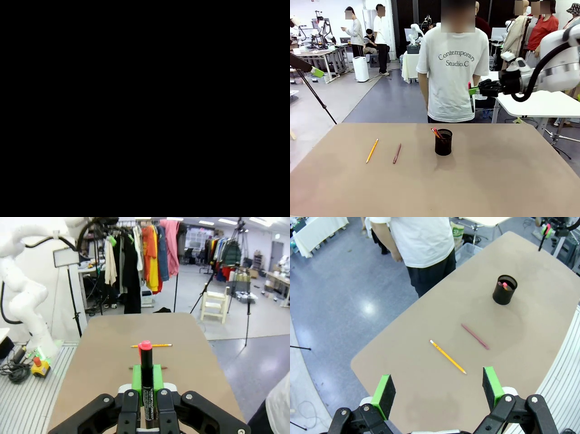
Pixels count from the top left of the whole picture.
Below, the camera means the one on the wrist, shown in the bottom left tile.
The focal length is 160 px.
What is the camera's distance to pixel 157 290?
72.83 inches

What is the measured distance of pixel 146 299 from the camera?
10.349 ft

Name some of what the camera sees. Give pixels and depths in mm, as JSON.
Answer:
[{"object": "pen", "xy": [146, 373], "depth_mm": 122}]

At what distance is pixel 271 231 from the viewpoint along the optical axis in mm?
4741

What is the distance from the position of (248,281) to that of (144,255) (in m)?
1.869

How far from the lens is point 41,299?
2.337 ft

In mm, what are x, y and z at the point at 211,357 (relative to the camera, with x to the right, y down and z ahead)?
(272, 113, 632)

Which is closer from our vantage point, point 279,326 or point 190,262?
point 279,326

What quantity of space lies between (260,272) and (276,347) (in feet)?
18.855

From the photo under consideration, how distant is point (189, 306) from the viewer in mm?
3125

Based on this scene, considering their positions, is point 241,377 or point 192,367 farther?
point 241,377

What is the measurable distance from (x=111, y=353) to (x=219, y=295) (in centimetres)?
246.0

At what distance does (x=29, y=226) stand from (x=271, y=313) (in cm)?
423.0

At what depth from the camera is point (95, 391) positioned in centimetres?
50.9

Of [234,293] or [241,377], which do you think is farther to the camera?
[234,293]

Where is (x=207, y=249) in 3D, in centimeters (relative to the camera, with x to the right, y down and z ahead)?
(222.8, -288.3, 511.4)

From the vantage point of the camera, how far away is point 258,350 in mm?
2020

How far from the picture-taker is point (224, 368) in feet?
5.881
